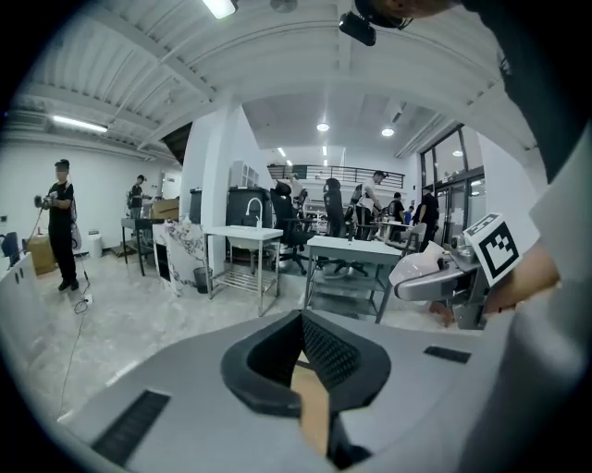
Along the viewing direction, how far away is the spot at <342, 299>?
Approx. 1.288 m

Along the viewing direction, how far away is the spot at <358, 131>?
Approx. 4.874 m

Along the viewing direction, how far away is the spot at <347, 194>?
Approx. 5.855 m

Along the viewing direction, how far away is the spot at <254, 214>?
Approx. 1.717 m

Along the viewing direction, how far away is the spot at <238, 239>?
Approx. 1.193 m

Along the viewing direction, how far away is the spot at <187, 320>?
Approx. 0.935 m

